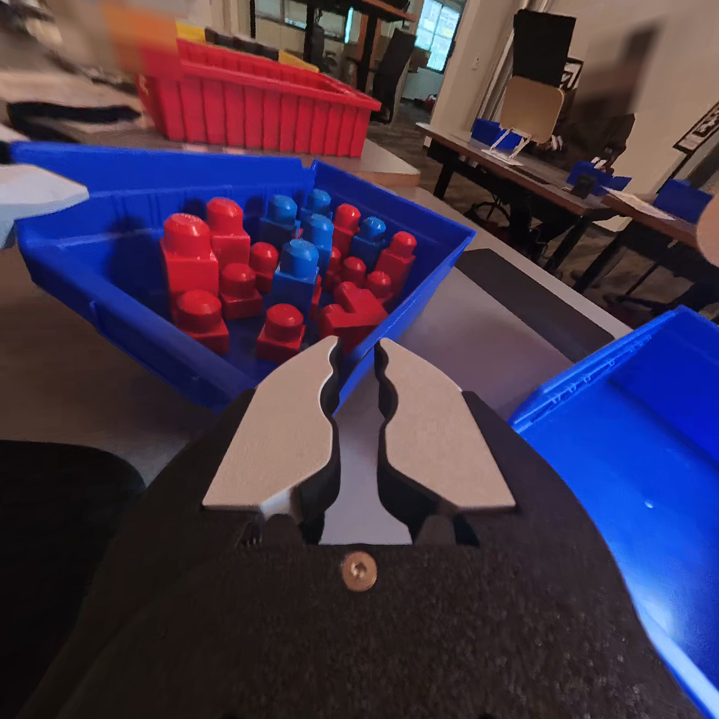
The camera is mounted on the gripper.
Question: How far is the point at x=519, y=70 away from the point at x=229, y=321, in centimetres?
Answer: Around 212 cm

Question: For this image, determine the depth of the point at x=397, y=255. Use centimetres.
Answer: Around 31 cm

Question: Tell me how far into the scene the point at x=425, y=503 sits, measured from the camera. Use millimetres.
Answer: Around 66 mm

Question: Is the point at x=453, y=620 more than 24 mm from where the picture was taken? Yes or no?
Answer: Yes

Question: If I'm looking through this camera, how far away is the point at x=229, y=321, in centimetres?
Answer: Around 24 cm

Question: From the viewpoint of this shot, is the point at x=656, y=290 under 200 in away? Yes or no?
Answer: Yes

